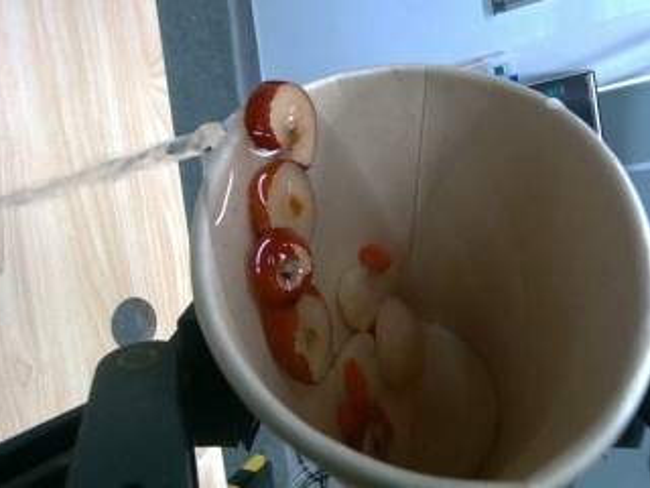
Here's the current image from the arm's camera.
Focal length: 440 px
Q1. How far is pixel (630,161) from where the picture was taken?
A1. about 1.692 metres

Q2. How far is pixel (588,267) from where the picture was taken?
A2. about 0.083 metres

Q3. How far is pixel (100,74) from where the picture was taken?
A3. about 0.428 metres

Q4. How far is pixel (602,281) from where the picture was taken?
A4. about 0.079 metres

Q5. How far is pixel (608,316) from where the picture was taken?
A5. about 0.075 metres

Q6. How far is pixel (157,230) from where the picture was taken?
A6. about 0.465 metres

